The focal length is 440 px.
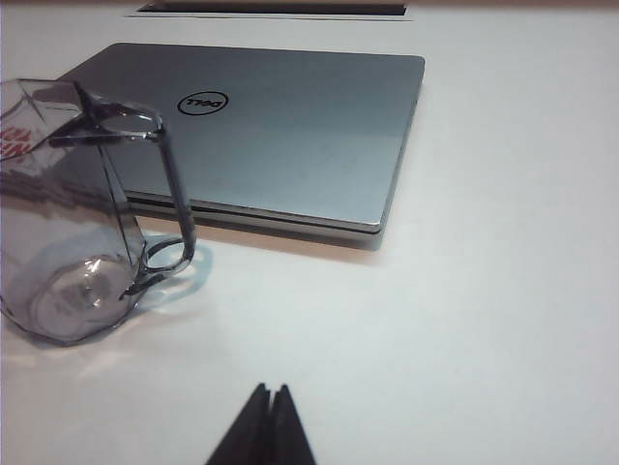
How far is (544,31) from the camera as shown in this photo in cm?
46.8

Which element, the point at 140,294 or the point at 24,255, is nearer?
the point at 24,255

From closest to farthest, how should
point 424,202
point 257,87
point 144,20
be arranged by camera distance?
point 424,202 < point 257,87 < point 144,20

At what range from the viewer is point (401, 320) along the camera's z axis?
0.211 meters

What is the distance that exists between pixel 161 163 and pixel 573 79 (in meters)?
0.349

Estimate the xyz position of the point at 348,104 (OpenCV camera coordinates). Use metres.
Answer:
(0.025, -0.096, 0.334)

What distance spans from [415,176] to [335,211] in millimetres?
81

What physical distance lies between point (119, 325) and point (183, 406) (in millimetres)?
59

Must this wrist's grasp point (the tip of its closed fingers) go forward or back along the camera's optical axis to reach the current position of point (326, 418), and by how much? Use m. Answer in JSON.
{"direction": "forward", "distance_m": 0.083}

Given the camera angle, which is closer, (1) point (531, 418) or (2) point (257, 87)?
(1) point (531, 418)

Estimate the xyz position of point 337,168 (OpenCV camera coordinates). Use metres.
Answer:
(0.014, -0.039, 0.274)

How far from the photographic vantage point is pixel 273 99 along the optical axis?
347mm

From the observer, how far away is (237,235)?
0.263 metres

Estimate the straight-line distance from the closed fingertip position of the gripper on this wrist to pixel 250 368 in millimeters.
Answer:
106

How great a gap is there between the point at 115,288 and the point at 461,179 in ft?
0.708

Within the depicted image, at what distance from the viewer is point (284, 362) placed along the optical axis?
0.198m

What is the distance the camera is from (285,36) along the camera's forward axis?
508 millimetres

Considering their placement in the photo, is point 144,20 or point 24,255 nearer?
point 24,255

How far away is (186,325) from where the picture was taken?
21.7 cm

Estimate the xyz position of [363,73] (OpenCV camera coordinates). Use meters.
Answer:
(0.041, -0.133, 0.372)

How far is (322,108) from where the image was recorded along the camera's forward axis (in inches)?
13.04

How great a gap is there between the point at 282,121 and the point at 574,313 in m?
0.218

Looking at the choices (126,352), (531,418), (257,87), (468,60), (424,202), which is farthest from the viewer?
(468,60)

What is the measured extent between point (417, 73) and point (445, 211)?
154mm

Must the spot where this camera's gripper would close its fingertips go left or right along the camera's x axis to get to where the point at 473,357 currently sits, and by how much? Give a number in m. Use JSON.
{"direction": "right", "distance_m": 0.079}

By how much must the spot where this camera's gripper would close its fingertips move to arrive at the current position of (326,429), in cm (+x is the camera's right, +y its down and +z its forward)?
(1.3, 4.2, 7.9)

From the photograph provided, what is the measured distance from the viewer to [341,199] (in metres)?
0.251
